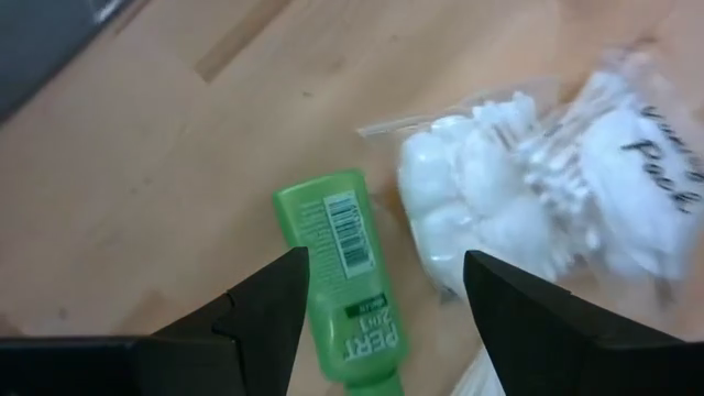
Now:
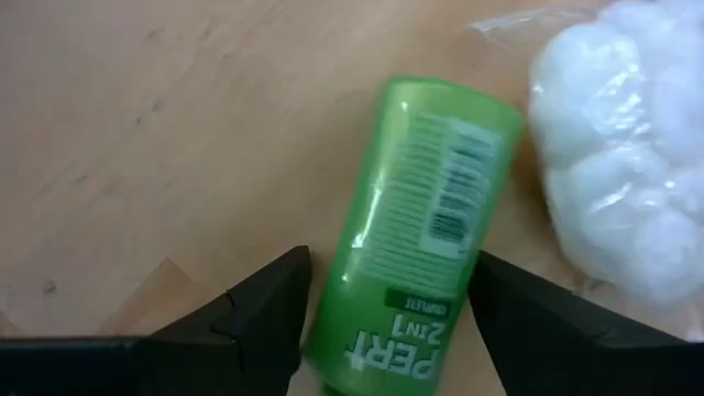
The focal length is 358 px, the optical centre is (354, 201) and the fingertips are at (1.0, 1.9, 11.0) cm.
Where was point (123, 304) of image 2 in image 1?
[121, 319]
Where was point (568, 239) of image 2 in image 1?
[425, 264]
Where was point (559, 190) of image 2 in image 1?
[418, 233]
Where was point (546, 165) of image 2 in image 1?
[410, 217]
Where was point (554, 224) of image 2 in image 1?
[418, 254]
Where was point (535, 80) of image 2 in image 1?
[398, 165]
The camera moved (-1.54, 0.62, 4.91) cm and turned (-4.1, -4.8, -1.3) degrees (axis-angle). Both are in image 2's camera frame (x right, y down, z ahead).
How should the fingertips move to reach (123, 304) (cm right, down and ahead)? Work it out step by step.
In image 1: (121, 319)
Lens distortion: small
With the camera's turn undone = (121, 319) rotated by (4.1, 4.8, 1.3) degrees = (163, 282)
Disparity in x = 163 - 123 = 40 px
Pixels from centre = 163 - 354 = -191 px
Depth = (focal length · move right - pixels from centre · move ahead) / disparity = (358 · (-1.54) - (-191) · 4.91) / 40 = (-551.32 - (-937.81)) / 40 = 386.49 / 40 = 9.7 cm
Right of the camera = (x - centre x) · depth / focal length = (123 - 354) · 9.7 / 358 = -6.3 cm
Down from the camera = (y - centre y) · depth / focal length = (304 - 201) · 9.7 / 358 = 2.8 cm
Offset = (right, down, depth) - fingertips = (-6.3, 2.8, 9.7) - (1.0, 1.9, 11.0) = (-7.3, 0.9, -1.3) cm
Between the fingers? no
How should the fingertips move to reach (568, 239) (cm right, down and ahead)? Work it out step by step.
In image 1: (425, 264)
Lens distortion: small
With the camera's turn undone = (425, 264) rotated by (4.1, 4.8, 1.3) degrees = (455, 241)
Disparity in x = 455 - 568 = -113 px
Pixels from centre = 455 - 354 = 101 px
Depth = (focal length · move right - pixels from centre · move ahead) / disparity = (358 · (-1.54) - 101 · 4.91) / (-113) = (-551.32 - 495.91) / (-113) = -1047.23 / (-113) = 9.3 cm
Right of the camera = (x - centre x) · depth / focal length = (568 - 354) · 9.3 / 358 = 5.6 cm
Down from the camera = (y - centre y) · depth / focal length = (239 - 201) · 9.3 / 358 = 1.0 cm
Offset = (right, down, depth) - fingertips = (5.6, 1.0, 9.3) - (1.0, 1.9, 11.0) = (4.6, -0.9, -1.7) cm
Between the fingers? maybe
